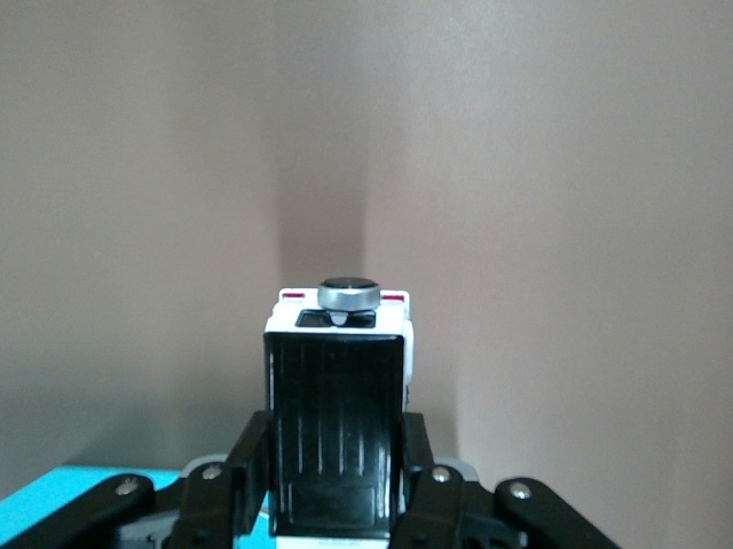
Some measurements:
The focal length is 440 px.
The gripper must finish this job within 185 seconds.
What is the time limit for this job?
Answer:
185 seconds
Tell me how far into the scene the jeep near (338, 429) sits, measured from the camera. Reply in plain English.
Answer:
Roughly 15.2 cm.
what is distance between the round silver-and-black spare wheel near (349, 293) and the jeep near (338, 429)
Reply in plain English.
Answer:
4.8 cm or so.
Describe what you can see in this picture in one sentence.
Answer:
A white-and-black boxy object, which looks like a toy vehicle with a round silver-and-black part on its end, sits between two black gripper jaws in front of a plain beige-grey background, with a bright cyan surface at the lower left.
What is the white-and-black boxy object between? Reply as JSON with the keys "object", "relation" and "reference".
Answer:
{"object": "white-and-black boxy object", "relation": "between", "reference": "black gripper jaws"}
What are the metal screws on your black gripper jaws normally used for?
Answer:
They are used to fasten parts together.
